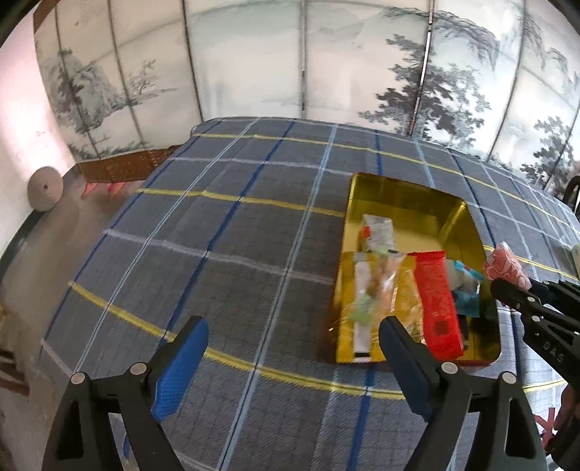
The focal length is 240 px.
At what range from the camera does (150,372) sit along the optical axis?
0.062 m

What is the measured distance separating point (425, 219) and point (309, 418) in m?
0.300

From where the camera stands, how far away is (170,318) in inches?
8.72

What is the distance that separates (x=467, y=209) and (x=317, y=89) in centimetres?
86.8

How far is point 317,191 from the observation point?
35.6 centimetres

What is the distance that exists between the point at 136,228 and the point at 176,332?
0.196m

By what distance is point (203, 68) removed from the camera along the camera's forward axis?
2.748ft

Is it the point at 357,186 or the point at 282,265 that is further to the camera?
the point at 357,186

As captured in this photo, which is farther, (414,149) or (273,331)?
(414,149)

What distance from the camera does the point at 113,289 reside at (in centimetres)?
24.3

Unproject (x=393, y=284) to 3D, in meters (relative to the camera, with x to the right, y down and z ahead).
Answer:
(0.079, 0.036, 0.168)

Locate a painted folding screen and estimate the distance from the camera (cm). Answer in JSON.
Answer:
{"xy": [294, 55], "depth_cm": 78.4}

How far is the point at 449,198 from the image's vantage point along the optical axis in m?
0.283

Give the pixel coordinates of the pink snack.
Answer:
[504, 263]

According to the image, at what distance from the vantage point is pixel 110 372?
0.561 ft

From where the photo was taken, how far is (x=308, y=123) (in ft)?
1.812

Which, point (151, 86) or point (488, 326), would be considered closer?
point (488, 326)

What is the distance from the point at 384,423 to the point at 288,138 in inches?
20.14

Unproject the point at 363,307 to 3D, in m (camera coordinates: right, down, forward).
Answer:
(0.055, 0.053, 0.165)

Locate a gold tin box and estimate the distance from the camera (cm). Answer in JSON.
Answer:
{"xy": [404, 199], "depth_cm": 31.3}
